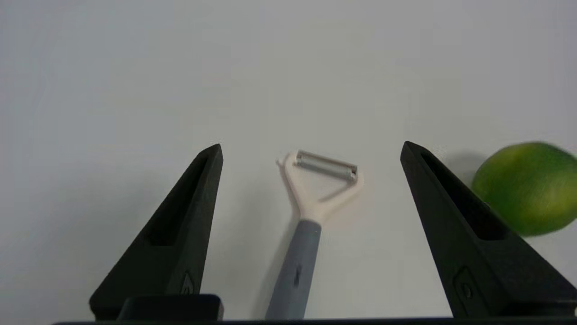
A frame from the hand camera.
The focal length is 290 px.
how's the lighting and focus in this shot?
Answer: Lighting is dim and even, and the image is slightly soft.
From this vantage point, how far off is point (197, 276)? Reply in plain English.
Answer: It's about 8.4 cm away.
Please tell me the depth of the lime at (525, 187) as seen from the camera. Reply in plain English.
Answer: 19.1 cm or so.
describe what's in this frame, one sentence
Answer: A gripper with two dark fingers is over a plain white surface with a grey-handled peeler between the fingers and a green, lime-like fruit at the right.
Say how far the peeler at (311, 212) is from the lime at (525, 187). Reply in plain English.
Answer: Estimated: 14.6 cm.
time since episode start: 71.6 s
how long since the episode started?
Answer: 71.6 s
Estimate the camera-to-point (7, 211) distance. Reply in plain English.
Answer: Approximately 21.1 cm.
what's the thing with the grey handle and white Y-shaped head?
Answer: a peeler
